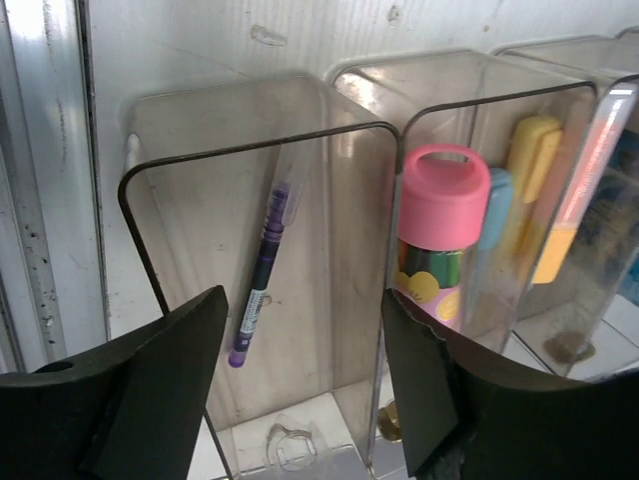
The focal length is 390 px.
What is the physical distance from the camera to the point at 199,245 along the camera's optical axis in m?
0.175

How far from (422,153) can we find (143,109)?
0.112 metres

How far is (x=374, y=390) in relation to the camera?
215mm

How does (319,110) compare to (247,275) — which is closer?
(319,110)

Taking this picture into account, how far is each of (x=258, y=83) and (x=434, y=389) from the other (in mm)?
124

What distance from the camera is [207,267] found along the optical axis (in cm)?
18.4

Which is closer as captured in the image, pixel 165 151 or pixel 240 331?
pixel 165 151

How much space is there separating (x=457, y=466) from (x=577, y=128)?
7.36 inches

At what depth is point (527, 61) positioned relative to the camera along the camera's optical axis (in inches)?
7.03

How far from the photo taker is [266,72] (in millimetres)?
146

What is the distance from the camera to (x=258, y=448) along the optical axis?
0.257 m

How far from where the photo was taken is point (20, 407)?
4.5 cm

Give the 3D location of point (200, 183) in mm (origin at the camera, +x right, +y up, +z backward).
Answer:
(-49, 25, -159)

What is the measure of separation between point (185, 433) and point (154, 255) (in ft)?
0.321

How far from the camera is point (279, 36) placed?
0.461 ft

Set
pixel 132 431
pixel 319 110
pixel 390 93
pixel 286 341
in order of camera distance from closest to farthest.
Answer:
pixel 132 431, pixel 319 110, pixel 390 93, pixel 286 341

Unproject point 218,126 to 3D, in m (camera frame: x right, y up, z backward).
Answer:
(-0.030, 0.035, -0.116)
